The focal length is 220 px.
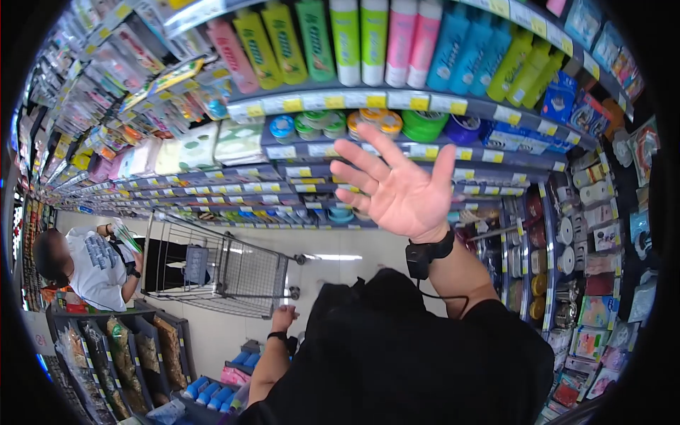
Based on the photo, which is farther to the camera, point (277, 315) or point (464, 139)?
point (277, 315)

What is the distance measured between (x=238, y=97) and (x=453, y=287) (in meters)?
0.578

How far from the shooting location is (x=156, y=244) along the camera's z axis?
0.894m

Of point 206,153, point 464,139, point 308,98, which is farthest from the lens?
point 206,153

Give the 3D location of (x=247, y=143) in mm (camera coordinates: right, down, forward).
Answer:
(-284, -196, 650)

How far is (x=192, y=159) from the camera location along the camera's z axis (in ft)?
2.216

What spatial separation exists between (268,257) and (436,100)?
124.2 centimetres

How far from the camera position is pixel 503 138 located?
1.548ft

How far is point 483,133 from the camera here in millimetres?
508

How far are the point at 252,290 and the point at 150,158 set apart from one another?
1.004 m

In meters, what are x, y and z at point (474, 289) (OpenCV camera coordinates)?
(0.270, 0.165, 0.333)

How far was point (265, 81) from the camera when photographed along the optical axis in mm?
375

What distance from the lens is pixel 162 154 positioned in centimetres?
72.2

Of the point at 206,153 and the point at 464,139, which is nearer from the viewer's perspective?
the point at 464,139

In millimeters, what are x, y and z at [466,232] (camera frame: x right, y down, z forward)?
(928, 201, 1324)

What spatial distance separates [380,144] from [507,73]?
0.343m

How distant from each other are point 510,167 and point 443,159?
2.557 feet

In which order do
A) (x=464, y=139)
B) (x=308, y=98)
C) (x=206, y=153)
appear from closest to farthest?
1. (x=308, y=98)
2. (x=464, y=139)
3. (x=206, y=153)

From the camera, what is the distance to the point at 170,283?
1.289m

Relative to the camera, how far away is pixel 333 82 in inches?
14.77

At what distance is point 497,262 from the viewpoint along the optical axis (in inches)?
48.54

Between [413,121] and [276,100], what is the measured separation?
13.18 inches

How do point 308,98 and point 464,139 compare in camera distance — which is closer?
point 308,98
